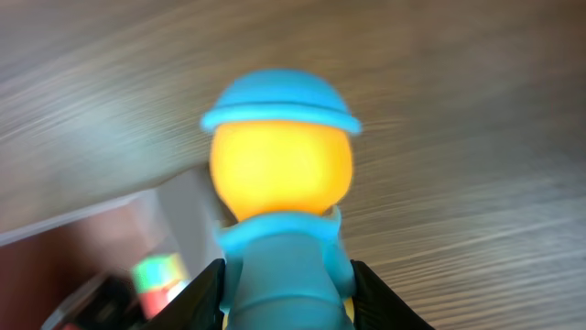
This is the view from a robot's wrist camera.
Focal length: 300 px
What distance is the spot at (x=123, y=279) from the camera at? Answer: 304 millimeters.
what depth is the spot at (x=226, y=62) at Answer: 261 millimeters.
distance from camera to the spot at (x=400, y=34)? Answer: 243 millimeters.
